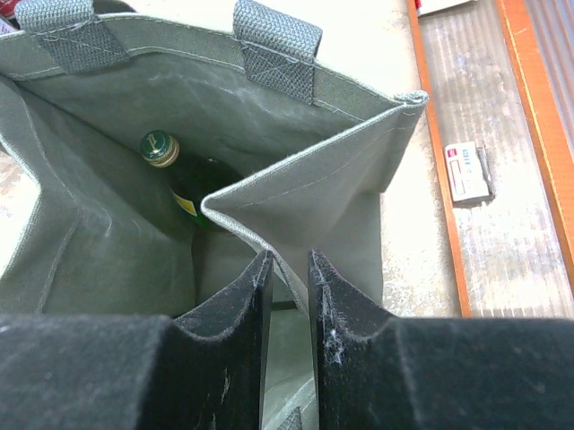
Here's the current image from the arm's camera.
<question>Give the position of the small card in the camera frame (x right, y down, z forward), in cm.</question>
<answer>(19.7, -5.6, 39.7)</answer>
